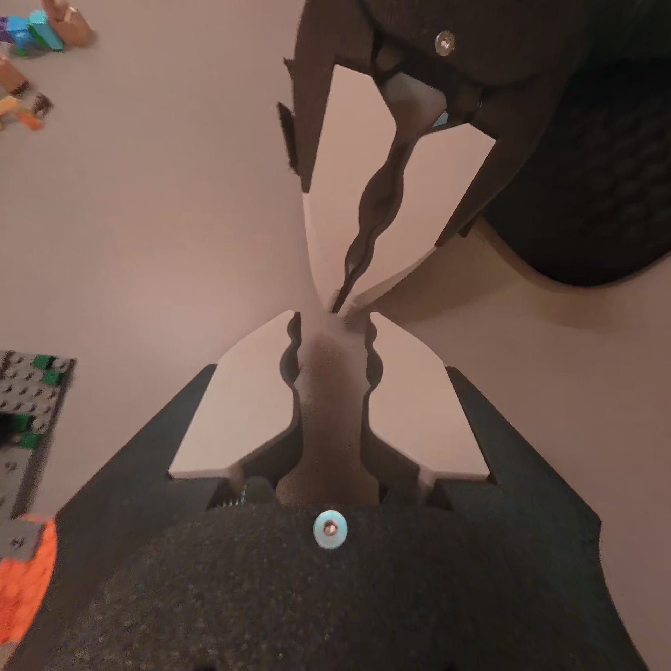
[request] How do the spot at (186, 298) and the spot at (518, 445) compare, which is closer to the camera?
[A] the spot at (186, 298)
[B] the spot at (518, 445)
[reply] B
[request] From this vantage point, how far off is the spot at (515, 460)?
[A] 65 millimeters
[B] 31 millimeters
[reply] A
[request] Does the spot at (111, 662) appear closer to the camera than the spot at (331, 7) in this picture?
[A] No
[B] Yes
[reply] B
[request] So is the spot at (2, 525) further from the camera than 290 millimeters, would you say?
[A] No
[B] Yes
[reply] A
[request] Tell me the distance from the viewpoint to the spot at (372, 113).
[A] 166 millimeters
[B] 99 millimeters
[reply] B
